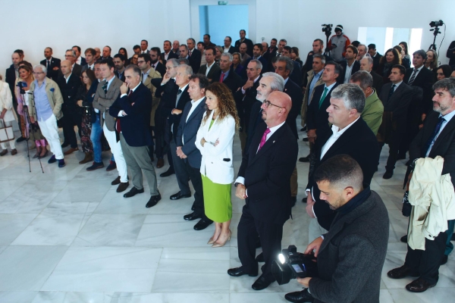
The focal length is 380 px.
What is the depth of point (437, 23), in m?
8.570
